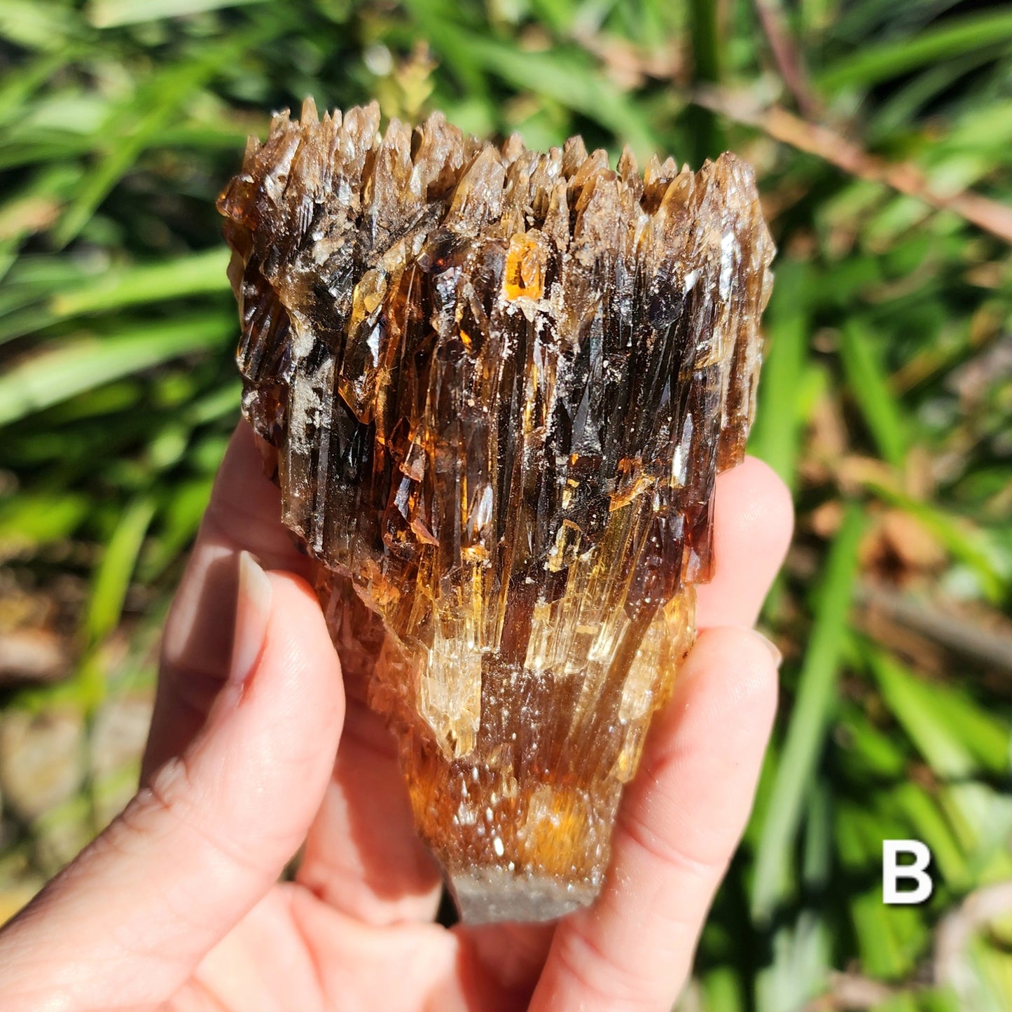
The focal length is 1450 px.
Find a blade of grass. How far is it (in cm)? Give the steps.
Location: (807, 716)
Opposite edges: (758, 920), (855, 504)
Span in pixels = sqrt((855 - 758)**2 + (920 - 504)**2) = 427 px
Physical span ~ 12.0 cm
Distance = focal length * physical span / span in pixels = 1450 * 12.0 / 427 = 40.7 cm
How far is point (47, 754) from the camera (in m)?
0.518
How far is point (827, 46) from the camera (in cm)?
54.5
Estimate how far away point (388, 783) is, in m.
0.376
